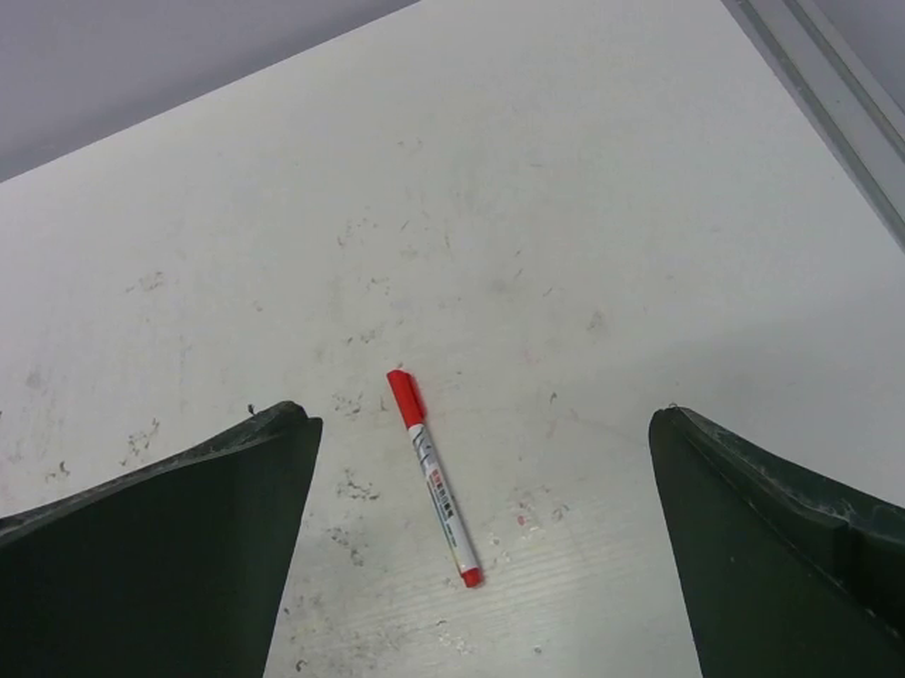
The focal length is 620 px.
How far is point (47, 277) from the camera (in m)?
0.542
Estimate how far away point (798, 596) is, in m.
0.078
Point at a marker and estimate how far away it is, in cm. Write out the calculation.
Pixel: (399, 377)
Edge pixels: (397, 370), (475, 586)
Span in the image = √((475 − 397)² + (586 − 370)²) = 230 px
Actual span ≈ 13.9 cm
Distance = focal length × actual span / span in the image = 620 × 13.9 / 230 = 37.5 cm
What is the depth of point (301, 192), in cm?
50.3
